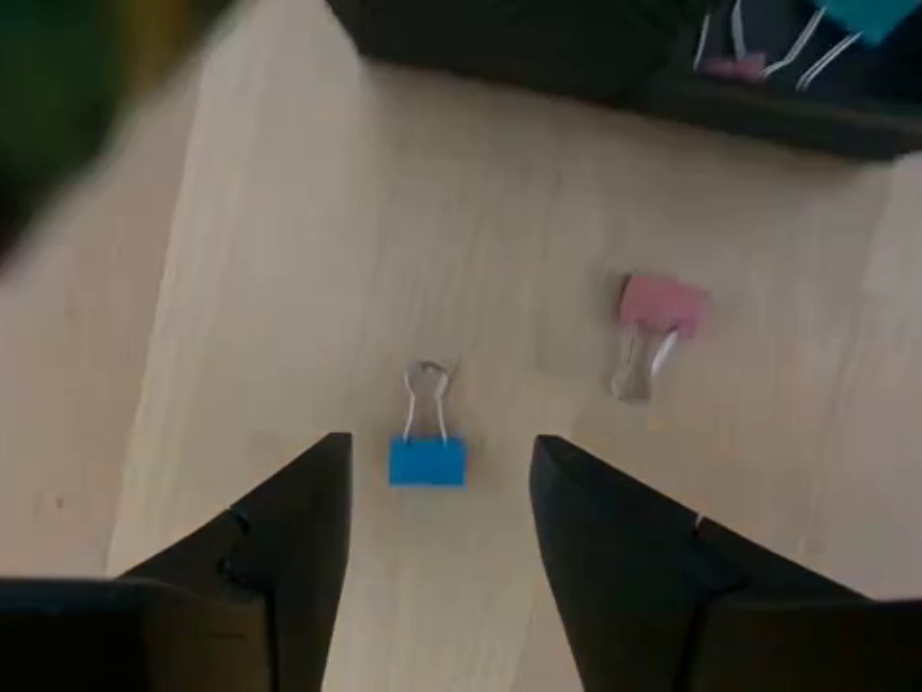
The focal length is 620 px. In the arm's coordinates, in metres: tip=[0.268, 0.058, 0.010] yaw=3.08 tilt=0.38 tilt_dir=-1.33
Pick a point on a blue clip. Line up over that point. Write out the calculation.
Blue clip: pixel (427, 458)
Spot straight below the gripper: (437, 441)
Error right in the picture ≈ -0.002 m
Error up in the picture ≈ -0.003 m
Picture right, in the arm's axes = (cos(yaw), sin(yaw)) = (cos(3.08), sin(3.08)) = (-0.998, 0.062)
Picture up, in the arm's axes = (-sin(yaw), cos(yaw)) = (-0.062, -0.998)
Move = error right × picture right + error up × picture up = -0.002 × (-0.998, 0.062) + (-0.003) × (-0.062, -0.998) = (0.002, 0.003) m
Goal = tip + move = (0.268, 0.058) + (0.002, 0.003) = (0.270, 0.061) m
Distance to move = √(0.002² + 0.003²) = 0.004 m
Lined up before moving (within 0.02 m)? 0.004 < 0.02, so yes
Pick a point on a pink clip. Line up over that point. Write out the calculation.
Pink clip: pixel (654, 316)
Spot straight below the gripper: (437, 441)
Error right in the picture ≈ 0.046 m
Error up in the picture ≈ 0.027 m
Picture right, in the arm's axes = (cos(yaw), sin(yaw)) = (cos(3.08), sin(3.08)) = (-0.998, 0.062)
Picture up, in the arm's axes = (-sin(yaw), cos(yaw)) = (-0.062, -0.998)
Move = error right × picture right + error up × picture up = 0.046 × (-0.998, 0.062) + 0.027 × (-0.062, -0.998) = (-0.048, -0.024) m
Goal = tip + move = (0.268, 0.058) + (-0.048, -0.024) = (0.220, 0.034) m
Distance to move = √((-0.048)² + (-0.024)²) = 0.054 m
Lined up before moving (within 0.02 m)? 0.054 ≥ 0.02, so no
